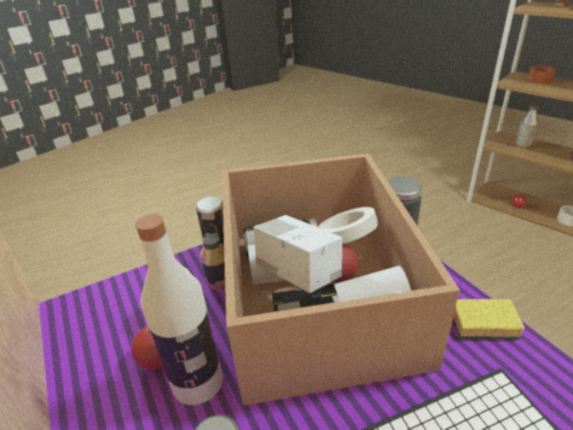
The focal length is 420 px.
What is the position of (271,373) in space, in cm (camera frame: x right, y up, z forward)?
(-2.0, -21.6, 58.0)

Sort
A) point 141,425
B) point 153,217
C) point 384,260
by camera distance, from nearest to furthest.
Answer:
point 153,217 < point 141,425 < point 384,260

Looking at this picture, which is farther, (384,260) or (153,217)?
(384,260)

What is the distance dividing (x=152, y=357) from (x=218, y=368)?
0.335 ft

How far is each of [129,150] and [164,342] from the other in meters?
2.457

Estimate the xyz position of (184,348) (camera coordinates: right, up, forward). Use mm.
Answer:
(-131, -171, 549)

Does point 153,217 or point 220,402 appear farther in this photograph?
point 220,402

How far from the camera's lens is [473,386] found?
1.941 feet

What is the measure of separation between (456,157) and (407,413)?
213.6cm

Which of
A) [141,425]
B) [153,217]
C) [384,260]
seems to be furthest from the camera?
[384,260]

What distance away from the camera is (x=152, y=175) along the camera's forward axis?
8.122 ft

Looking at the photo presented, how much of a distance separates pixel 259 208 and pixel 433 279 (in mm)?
414

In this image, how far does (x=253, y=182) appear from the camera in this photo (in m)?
0.854

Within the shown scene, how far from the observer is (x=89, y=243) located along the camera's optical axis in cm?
197.2

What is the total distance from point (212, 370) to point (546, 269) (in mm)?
1540

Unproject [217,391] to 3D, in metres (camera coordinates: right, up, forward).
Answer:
(-0.102, -0.262, 0.634)

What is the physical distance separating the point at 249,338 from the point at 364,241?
431mm

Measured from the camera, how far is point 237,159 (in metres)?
2.583

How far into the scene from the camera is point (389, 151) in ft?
8.373

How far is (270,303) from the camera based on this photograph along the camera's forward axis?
30.25 inches

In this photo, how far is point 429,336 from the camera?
1.919 feet

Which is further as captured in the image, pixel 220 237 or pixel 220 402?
pixel 220 237

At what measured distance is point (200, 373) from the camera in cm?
58.7
